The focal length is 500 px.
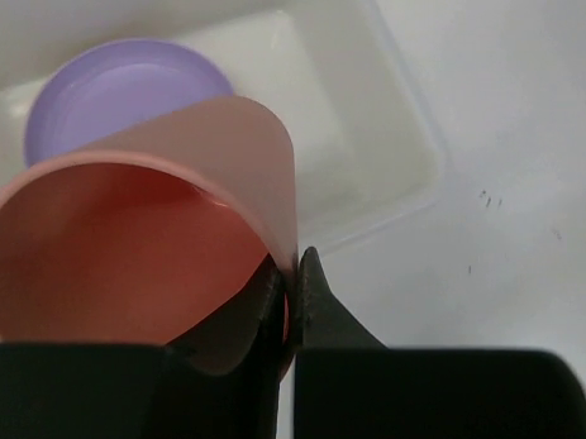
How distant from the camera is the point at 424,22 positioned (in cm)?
57.8

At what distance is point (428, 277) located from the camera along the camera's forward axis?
1.721 ft

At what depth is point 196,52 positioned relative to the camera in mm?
480

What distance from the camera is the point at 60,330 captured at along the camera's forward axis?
0.175 metres

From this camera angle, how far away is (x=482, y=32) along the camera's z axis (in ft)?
1.926

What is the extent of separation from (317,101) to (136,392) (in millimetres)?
525

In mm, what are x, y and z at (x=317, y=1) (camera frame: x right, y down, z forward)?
(24, -219, 488)

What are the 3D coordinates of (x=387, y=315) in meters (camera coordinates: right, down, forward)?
(0.098, 0.098, 0.512)

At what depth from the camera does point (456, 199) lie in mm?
544

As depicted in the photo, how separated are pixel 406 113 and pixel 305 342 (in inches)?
14.94

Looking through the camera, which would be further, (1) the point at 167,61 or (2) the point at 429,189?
(1) the point at 167,61

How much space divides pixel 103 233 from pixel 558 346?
0.511 metres

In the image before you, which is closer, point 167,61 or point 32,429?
point 32,429

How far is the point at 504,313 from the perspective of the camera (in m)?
0.530

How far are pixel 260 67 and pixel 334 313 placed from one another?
1.576 feet

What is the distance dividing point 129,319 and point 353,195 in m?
0.366

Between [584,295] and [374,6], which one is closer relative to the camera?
[374,6]

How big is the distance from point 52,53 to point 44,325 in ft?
1.278

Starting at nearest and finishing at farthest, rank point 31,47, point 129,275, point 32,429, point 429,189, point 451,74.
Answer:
point 32,429
point 129,275
point 429,189
point 31,47
point 451,74

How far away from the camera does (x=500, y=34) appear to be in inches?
23.23

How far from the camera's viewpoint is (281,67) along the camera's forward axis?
539 millimetres

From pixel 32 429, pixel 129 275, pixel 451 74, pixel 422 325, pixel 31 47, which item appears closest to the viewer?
pixel 32 429

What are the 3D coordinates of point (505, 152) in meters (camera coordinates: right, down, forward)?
(0.247, -0.078, 0.563)
